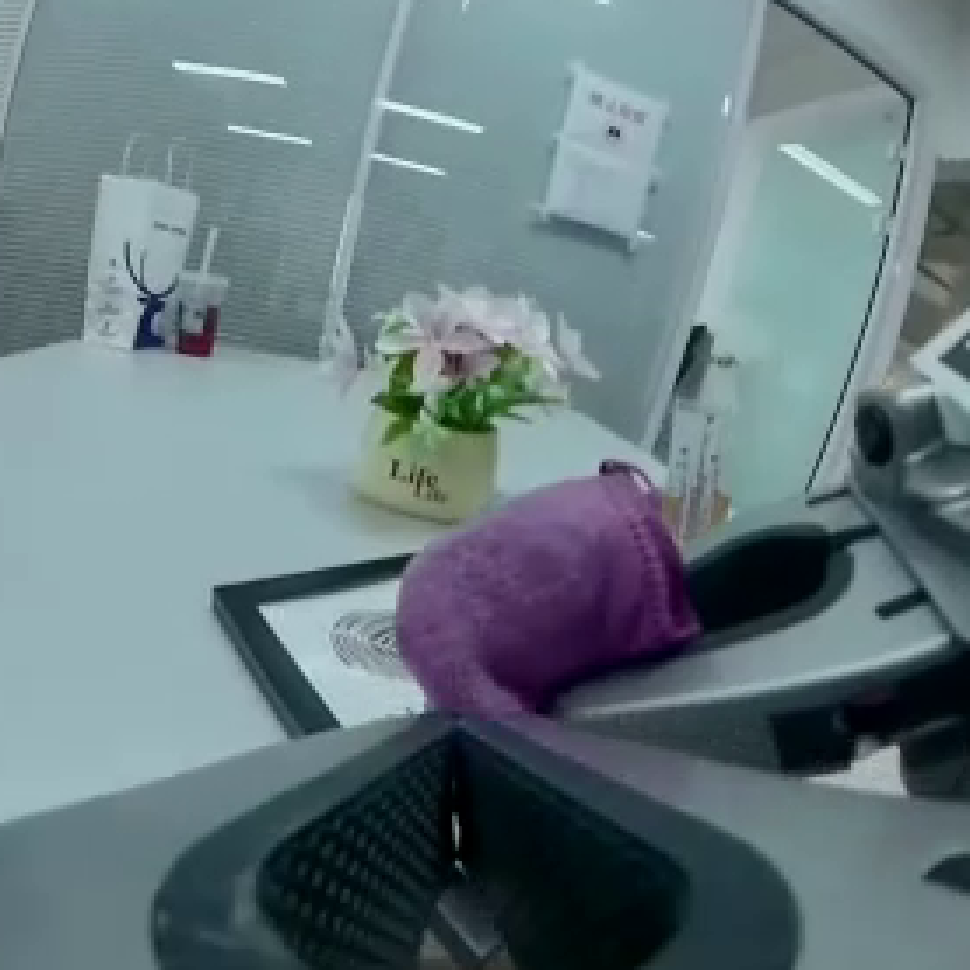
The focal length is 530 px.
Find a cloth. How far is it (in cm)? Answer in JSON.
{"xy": [565, 586], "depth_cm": 12.8}
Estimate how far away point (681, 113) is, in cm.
147.3
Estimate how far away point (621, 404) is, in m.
1.705
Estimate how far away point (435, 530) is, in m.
0.424
